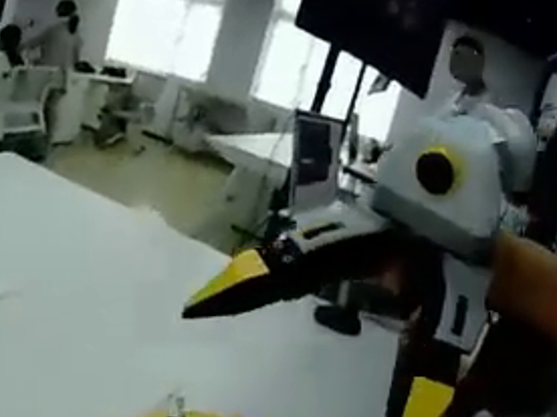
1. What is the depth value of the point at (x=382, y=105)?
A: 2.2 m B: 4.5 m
B
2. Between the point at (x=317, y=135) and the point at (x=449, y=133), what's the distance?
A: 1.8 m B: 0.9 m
B
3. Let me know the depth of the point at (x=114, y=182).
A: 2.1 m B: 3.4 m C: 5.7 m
B
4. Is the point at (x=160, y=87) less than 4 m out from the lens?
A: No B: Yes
A
